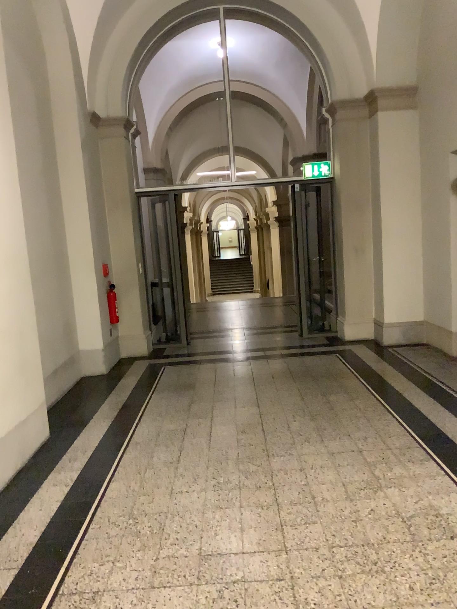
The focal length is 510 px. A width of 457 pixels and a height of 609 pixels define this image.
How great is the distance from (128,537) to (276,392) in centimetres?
236

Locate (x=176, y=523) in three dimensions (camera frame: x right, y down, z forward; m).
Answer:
(-0.27, 1.17, 2.63)

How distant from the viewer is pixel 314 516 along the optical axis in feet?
8.58

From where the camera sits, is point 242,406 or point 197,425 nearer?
point 197,425

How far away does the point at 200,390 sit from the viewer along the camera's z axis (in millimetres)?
4875

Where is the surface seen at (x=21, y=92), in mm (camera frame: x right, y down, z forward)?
(-1612, -1605, 3965)

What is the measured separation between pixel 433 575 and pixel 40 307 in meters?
3.80

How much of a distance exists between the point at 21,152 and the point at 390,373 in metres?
3.81

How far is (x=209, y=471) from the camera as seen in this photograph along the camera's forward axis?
3197 mm

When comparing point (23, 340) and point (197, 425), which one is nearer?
point (23, 340)

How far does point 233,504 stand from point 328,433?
1119 millimetres

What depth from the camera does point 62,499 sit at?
2.96m

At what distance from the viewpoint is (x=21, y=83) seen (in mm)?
3988

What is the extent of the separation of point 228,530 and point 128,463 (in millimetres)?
1061

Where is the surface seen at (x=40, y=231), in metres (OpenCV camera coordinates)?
(-1.81, -0.65, 4.91)

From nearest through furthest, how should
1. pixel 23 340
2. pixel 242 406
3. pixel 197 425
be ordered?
1. pixel 23 340
2. pixel 197 425
3. pixel 242 406

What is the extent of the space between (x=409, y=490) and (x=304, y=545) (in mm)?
769

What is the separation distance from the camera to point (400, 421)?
12.2ft

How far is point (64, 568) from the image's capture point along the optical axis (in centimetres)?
231

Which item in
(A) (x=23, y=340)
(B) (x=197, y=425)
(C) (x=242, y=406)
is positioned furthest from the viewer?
(C) (x=242, y=406)

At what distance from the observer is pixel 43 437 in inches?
152

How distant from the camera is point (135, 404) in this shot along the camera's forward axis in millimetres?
4586
